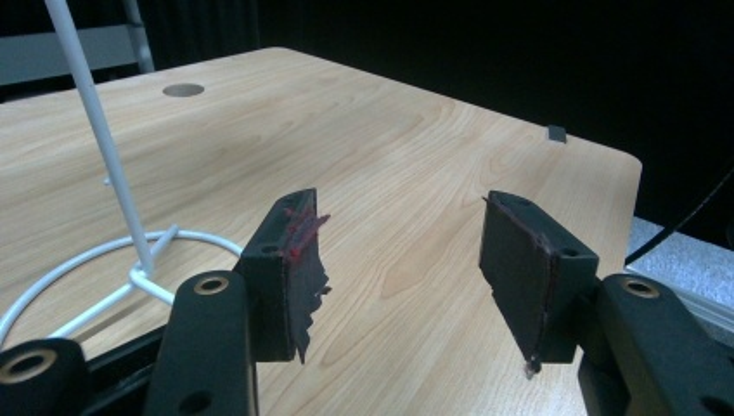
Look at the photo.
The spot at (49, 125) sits 37.6 centimetres from the camera.
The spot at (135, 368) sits 6.4 centimetres from the camera.
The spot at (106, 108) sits 41.8 centimetres from the camera.
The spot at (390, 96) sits 52.6 centimetres from the camera.
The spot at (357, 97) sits 50.7 centimetres from the camera.
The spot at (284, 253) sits 7.6 centimetres from the camera.
